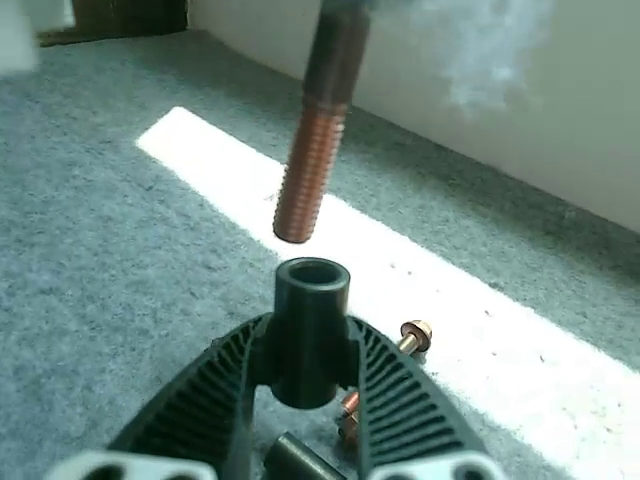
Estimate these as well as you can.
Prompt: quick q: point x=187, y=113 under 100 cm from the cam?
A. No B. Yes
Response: B.

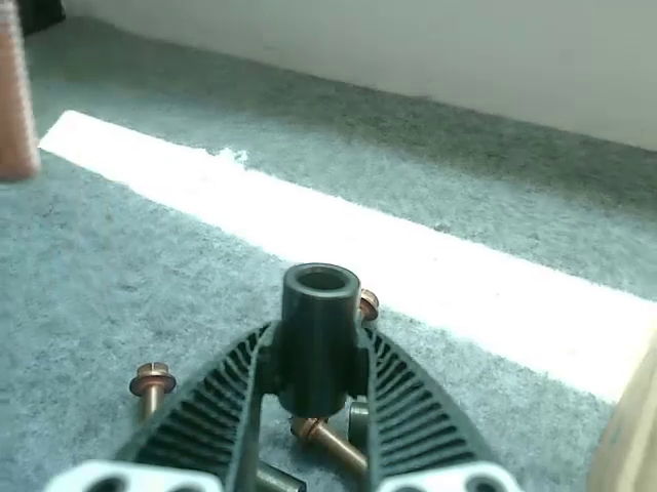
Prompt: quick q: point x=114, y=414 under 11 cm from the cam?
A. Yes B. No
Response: B.

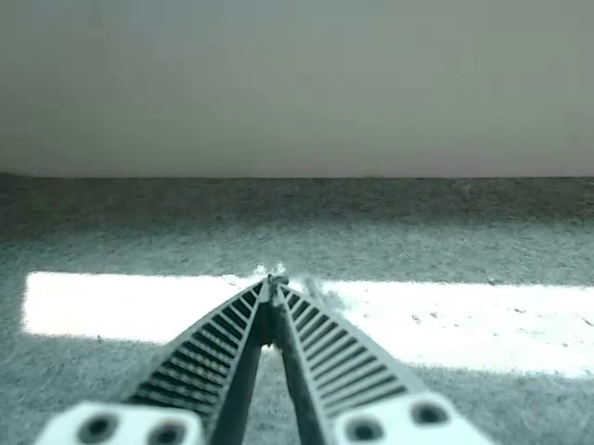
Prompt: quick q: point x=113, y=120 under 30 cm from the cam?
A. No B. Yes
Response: A.

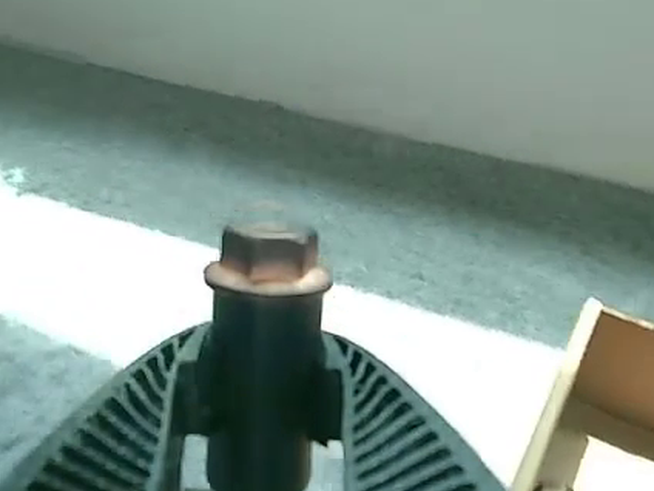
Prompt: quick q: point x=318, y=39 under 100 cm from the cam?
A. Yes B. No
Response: A.

